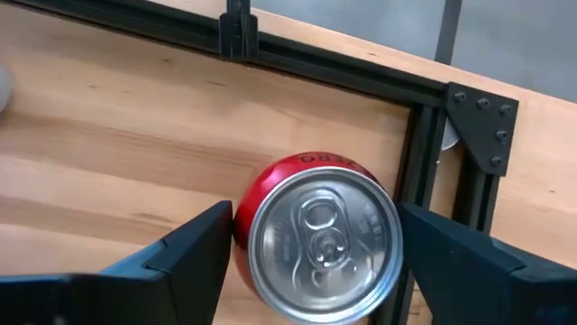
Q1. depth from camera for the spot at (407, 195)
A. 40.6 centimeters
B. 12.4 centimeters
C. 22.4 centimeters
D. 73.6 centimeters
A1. C

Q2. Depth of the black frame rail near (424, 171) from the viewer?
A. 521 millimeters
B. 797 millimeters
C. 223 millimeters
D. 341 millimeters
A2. C

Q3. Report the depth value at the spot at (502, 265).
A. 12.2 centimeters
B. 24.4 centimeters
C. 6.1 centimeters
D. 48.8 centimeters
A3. C

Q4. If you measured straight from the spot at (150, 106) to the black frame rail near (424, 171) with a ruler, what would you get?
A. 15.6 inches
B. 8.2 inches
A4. B

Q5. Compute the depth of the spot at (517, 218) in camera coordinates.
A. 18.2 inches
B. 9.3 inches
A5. B

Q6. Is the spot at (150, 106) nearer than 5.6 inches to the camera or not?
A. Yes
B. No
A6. B

